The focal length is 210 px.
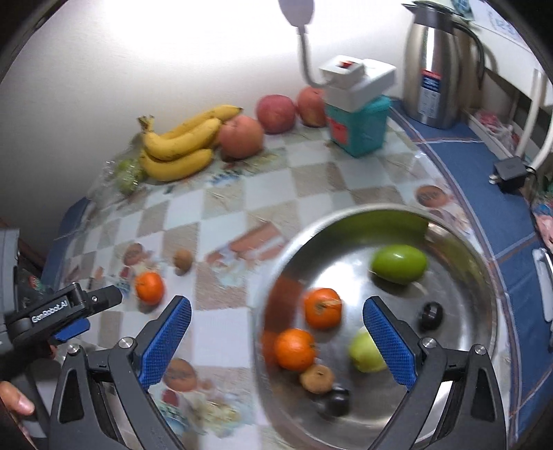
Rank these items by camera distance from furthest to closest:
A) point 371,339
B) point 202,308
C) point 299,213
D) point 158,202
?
point 158,202
point 299,213
point 202,308
point 371,339

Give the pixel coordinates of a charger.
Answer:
[510,171]

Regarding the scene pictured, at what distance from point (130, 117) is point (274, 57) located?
0.350 meters

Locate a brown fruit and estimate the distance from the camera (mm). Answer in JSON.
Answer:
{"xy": [316, 379], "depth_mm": 138}

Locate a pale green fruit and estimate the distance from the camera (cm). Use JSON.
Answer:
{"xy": [365, 353], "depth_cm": 13.0}

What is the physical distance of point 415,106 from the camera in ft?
0.943

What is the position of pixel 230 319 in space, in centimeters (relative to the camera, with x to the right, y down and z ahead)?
(-4.6, 8.3, 20.3)

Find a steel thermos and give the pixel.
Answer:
(432, 69)

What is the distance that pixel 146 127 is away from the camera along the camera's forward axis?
12.64 inches

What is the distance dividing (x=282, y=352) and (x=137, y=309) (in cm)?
21.1

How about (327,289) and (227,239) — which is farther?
(227,239)

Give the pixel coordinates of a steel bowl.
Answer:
[460,242]

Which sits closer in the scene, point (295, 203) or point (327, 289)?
point (327, 289)

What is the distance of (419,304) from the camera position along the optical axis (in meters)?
0.164

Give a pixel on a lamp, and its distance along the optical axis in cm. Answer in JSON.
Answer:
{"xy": [358, 121], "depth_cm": 22.5}

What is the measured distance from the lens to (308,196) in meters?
0.257

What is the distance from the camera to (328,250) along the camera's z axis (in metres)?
0.204

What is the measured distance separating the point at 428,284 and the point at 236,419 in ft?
0.761

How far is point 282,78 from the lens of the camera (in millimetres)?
320

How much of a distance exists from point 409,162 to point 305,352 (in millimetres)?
285

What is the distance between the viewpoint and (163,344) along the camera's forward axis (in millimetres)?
73

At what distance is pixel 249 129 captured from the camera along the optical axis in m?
0.290

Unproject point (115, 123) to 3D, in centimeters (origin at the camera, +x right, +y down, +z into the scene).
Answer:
(-39.1, -28.1, 35.2)
